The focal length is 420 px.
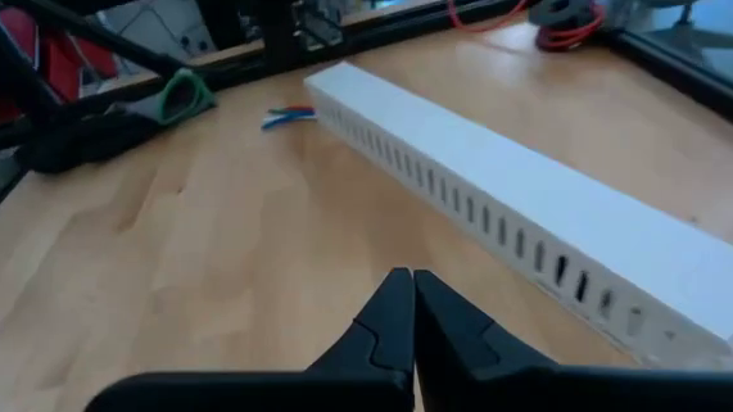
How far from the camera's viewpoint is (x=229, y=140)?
497mm

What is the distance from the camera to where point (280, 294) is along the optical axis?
0.30 metres

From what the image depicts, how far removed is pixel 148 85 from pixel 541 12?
1.835 ft

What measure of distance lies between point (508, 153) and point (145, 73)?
0.62 m

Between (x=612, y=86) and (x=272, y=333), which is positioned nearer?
(x=272, y=333)

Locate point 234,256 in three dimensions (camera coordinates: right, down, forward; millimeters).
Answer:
(-109, 41, 344)

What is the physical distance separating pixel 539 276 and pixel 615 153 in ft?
0.53

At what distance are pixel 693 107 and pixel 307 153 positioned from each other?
1.186ft

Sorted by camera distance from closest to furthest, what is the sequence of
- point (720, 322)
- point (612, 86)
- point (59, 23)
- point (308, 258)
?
point (720, 322), point (308, 258), point (612, 86), point (59, 23)

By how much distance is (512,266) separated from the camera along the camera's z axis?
0.28 m

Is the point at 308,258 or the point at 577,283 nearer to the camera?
the point at 577,283

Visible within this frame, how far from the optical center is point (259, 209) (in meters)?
0.38

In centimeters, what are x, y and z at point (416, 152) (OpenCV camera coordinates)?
(3.8, -4.1, 32.1)

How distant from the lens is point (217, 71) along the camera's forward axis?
2.031 ft

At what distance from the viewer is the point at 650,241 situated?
0.668 feet

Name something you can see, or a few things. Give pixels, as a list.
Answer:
- cables (289, 117)

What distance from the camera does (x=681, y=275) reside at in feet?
0.61

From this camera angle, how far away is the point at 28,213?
464 mm
